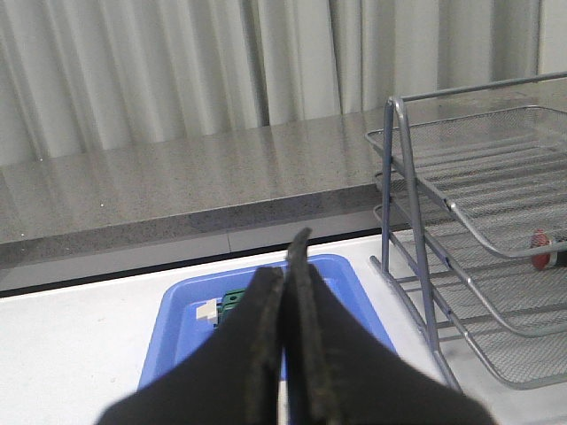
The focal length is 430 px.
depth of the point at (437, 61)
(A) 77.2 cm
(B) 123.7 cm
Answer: (B) 123.7 cm
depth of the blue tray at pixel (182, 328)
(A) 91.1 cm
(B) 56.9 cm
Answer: (B) 56.9 cm
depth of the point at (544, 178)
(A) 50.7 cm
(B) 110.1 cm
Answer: (A) 50.7 cm
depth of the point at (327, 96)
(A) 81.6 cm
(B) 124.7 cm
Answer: (B) 124.7 cm
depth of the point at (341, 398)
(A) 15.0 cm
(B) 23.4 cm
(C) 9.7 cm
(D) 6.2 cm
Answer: (D) 6.2 cm
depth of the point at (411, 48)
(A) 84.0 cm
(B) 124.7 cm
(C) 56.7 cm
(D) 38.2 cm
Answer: (B) 124.7 cm
